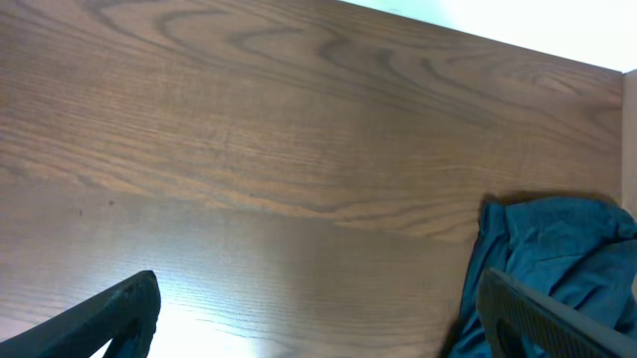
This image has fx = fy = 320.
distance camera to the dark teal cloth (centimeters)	49
